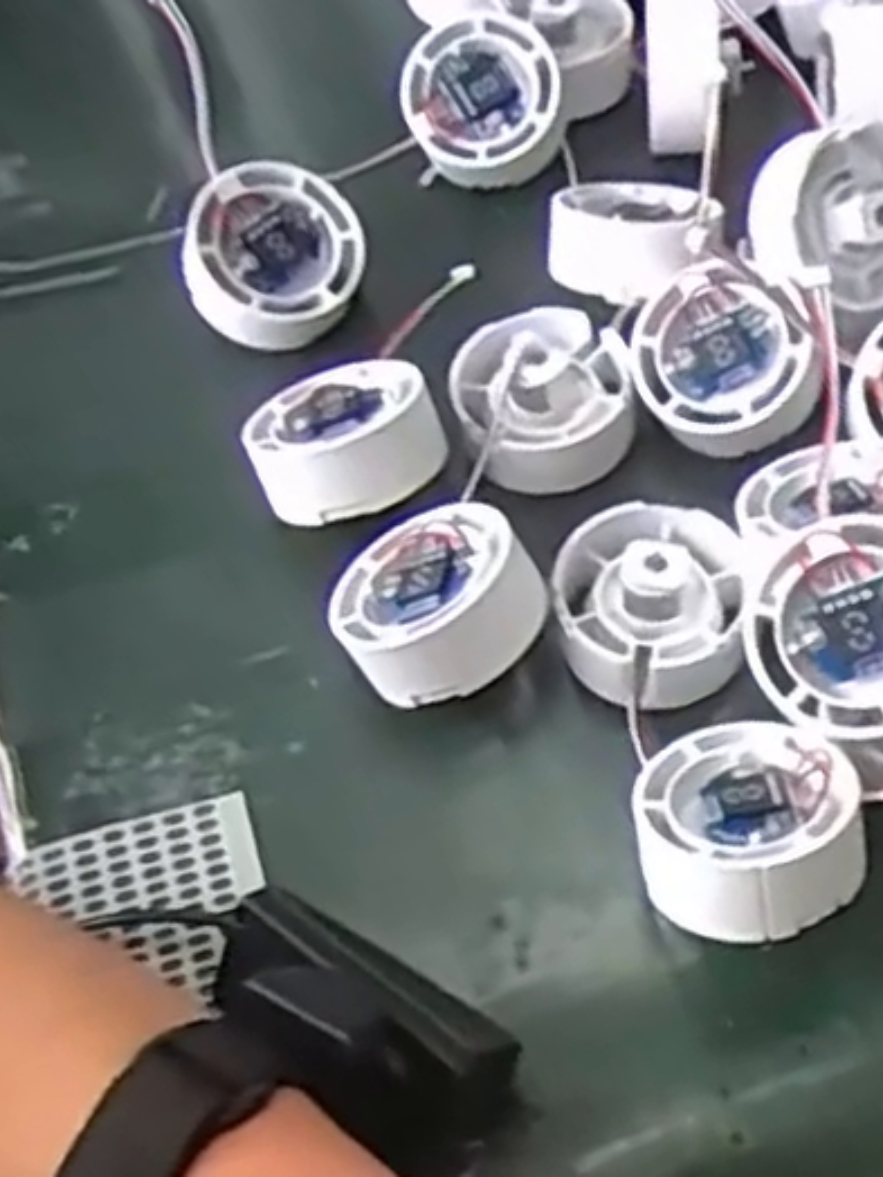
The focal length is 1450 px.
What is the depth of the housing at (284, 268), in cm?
47.3
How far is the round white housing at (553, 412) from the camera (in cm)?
44.6
